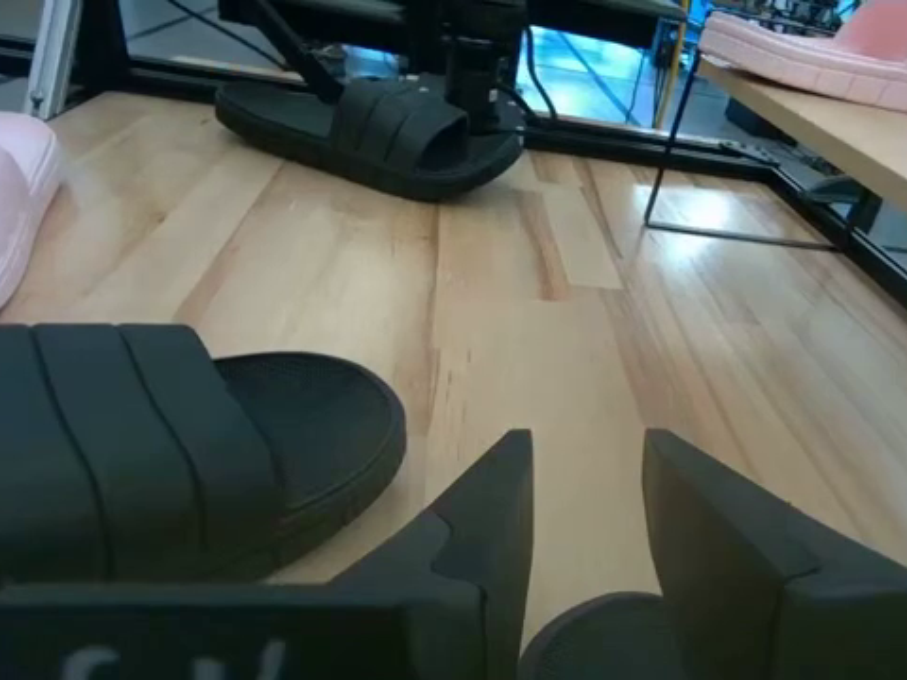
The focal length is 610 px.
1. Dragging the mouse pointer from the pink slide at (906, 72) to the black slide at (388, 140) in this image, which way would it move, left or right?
Left.
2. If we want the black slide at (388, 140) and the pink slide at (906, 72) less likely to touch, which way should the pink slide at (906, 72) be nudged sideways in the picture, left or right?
Right.
